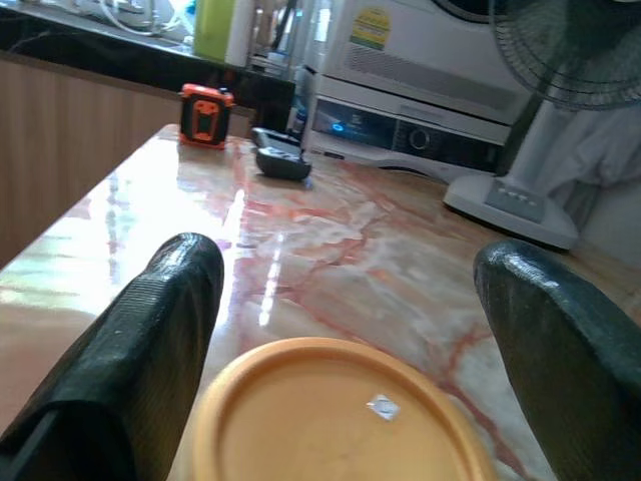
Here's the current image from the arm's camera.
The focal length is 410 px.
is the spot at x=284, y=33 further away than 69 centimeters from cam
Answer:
yes
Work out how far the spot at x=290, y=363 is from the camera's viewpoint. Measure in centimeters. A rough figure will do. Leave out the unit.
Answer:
20
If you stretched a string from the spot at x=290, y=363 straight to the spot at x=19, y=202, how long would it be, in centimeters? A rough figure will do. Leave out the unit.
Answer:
121
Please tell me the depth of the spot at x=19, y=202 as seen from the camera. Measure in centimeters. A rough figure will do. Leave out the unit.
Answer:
109
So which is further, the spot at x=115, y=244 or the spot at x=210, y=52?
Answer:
spot at x=210, y=52
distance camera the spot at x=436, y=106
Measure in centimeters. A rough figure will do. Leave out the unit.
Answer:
100
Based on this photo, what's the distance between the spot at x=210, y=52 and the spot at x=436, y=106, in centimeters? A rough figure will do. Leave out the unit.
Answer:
60
